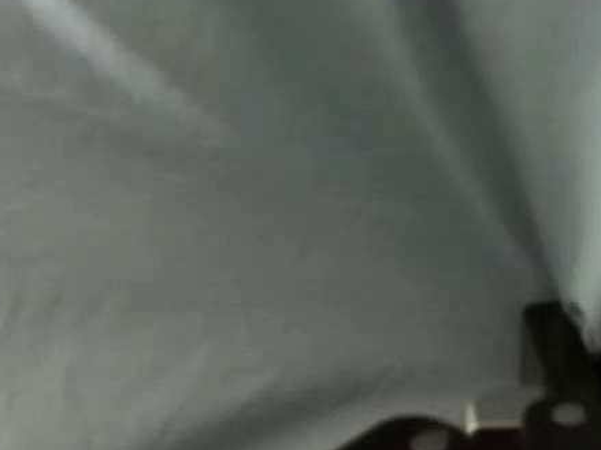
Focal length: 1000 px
Say the depth of point (149, 405). Approximately 0.168 metres
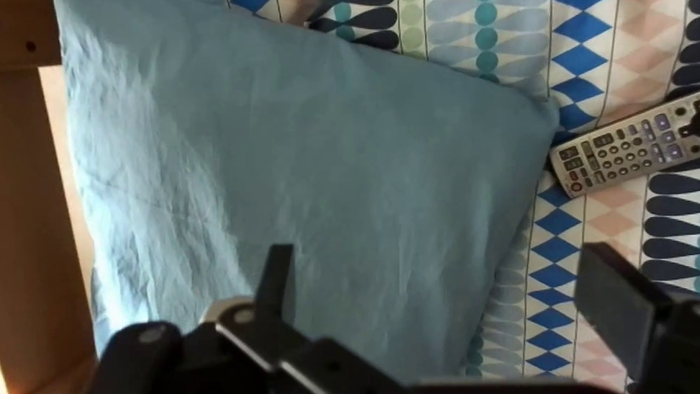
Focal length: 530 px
Say the depth of point (547, 388). Approximately 0.096 metres
